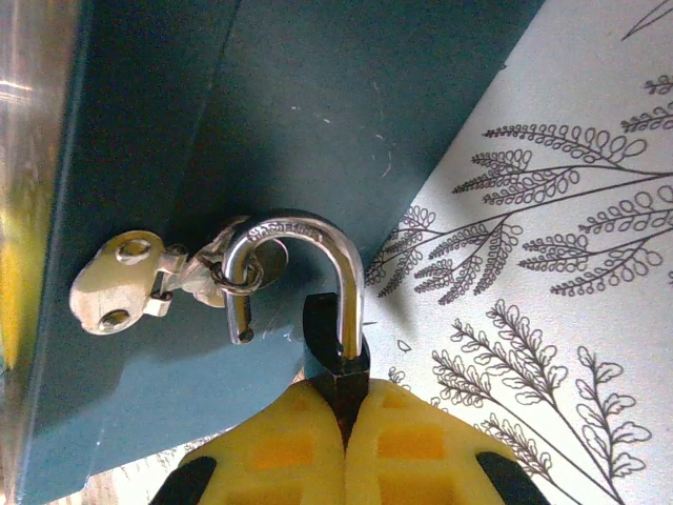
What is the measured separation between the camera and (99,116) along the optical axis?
0.048 meters

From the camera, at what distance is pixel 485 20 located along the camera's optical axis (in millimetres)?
75

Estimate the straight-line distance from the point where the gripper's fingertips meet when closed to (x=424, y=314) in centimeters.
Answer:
2.9

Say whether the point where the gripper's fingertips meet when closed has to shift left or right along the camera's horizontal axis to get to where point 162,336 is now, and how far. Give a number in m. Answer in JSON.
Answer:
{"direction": "left", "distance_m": 0.038}

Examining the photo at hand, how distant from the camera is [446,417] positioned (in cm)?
7.5

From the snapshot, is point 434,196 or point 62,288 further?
point 434,196

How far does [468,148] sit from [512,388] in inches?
2.06

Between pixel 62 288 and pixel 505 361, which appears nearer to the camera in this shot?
pixel 62 288

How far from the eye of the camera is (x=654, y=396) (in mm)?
68

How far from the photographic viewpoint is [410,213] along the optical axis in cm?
10.3

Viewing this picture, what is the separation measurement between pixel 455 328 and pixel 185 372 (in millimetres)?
65

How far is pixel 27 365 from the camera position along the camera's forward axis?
68 mm

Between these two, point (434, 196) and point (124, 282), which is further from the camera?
point (434, 196)

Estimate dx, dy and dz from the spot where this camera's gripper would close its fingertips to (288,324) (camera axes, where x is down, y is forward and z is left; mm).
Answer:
(-16, 17, 15)

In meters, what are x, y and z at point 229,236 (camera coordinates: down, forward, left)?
(-0.003, 0.076, 0.020)

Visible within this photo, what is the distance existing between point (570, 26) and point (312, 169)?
0.055 metres

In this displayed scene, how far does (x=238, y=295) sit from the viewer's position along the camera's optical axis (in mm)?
79

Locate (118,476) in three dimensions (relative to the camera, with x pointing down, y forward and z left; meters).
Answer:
(0.160, 0.290, 0.158)

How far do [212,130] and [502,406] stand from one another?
7.8cm

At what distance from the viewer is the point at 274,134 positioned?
0.069m

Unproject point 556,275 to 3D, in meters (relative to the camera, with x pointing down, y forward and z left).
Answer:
(0.004, 0.078, -0.042)

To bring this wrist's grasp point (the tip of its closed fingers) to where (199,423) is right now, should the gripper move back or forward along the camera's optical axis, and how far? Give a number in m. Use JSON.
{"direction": "forward", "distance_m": 0.025}

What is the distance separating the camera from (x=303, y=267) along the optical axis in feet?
0.321

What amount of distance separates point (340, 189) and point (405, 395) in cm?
4.5
